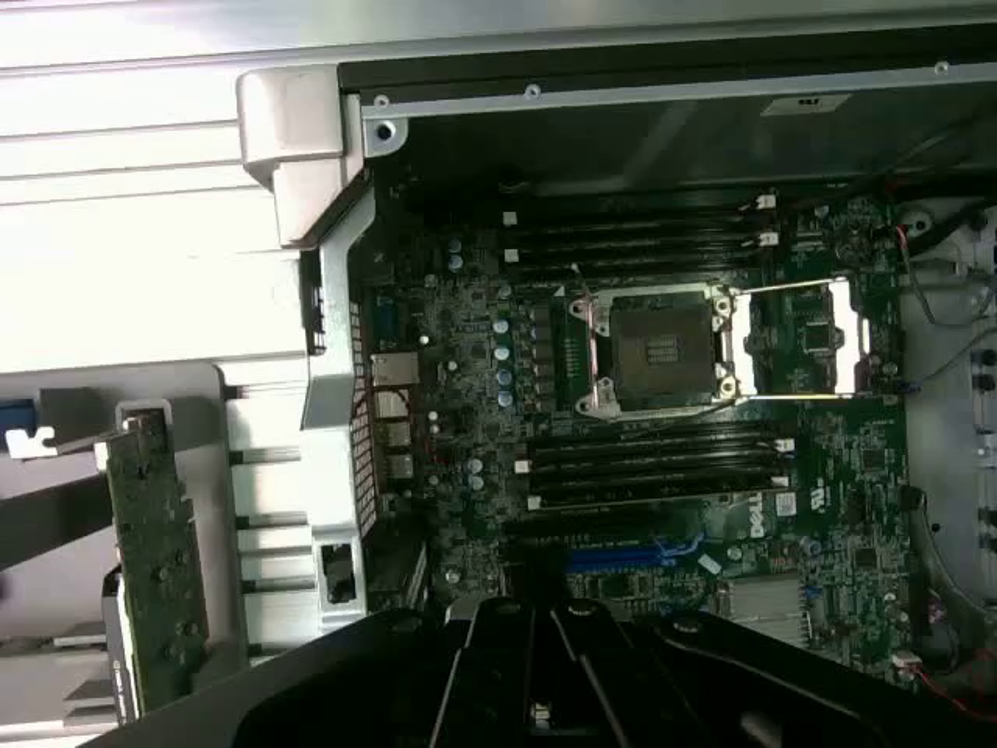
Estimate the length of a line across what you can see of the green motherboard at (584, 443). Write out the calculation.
Real span ≈ 30.3 cm
Opposite edges: (381, 451), (904, 432)
Span in the image = √((904 - 381)² + (451 - 432)²) = 523 px
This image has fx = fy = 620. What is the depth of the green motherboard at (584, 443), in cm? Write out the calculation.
Depth = focal length × real span / span in the image = 620 × 30.3 / 523 = 35.9 cm
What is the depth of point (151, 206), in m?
0.362
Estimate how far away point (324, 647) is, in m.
0.092
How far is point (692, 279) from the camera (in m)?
0.350
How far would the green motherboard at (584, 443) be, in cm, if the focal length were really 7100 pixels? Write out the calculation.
Depth = focal length × real span / span in the image = 7100 × 30.3 / 523 = 411.3 cm
